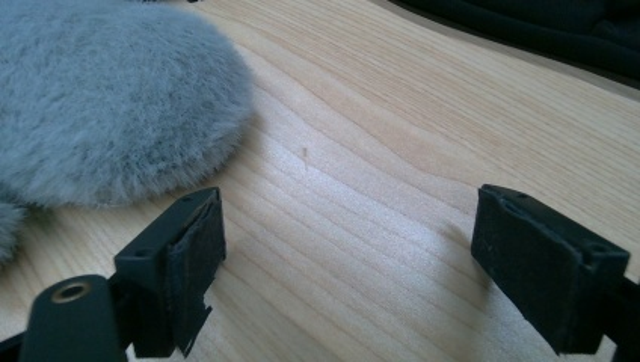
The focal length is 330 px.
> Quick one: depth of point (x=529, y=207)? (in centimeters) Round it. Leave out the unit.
7
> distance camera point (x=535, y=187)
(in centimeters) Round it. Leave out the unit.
11
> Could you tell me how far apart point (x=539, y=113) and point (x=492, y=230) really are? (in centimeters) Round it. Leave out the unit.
8
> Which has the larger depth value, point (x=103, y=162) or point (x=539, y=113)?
point (x=539, y=113)
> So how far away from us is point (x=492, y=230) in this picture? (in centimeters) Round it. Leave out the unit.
8
